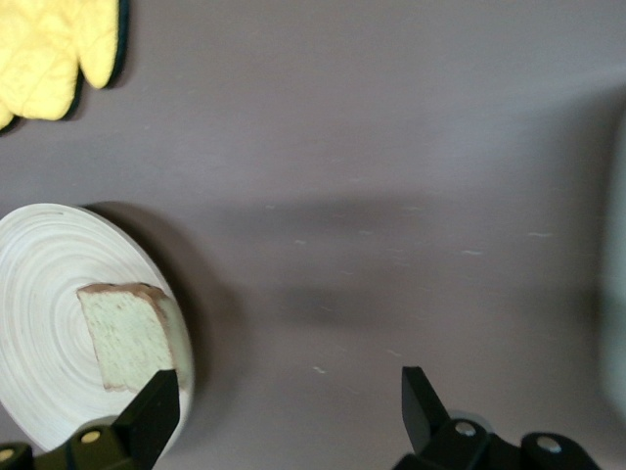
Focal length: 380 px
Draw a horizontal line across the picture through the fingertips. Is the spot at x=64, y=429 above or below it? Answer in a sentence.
The spot at x=64, y=429 appears below the fingertips in the picture.
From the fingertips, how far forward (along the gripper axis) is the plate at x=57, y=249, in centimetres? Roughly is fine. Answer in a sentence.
Counting only the direction the gripper points, the plate at x=57, y=249 is ahead of the jaw tips by 25 cm.
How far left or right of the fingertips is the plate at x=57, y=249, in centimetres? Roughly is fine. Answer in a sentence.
Measured left/right from the fingertips, the plate at x=57, y=249 sits 27 cm to the left.
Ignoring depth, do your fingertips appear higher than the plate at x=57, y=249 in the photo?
No.
